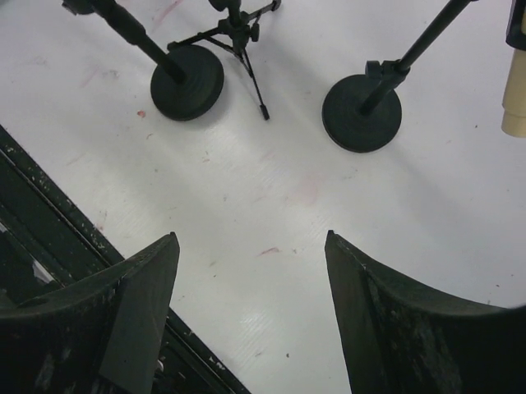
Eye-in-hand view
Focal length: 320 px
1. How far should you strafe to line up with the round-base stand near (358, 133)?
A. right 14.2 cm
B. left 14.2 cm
A
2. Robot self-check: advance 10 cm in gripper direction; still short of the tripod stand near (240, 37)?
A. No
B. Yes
B
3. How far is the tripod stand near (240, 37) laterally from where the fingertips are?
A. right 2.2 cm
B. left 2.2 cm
B
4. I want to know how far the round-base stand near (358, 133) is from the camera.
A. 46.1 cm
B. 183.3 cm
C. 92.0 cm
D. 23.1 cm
A
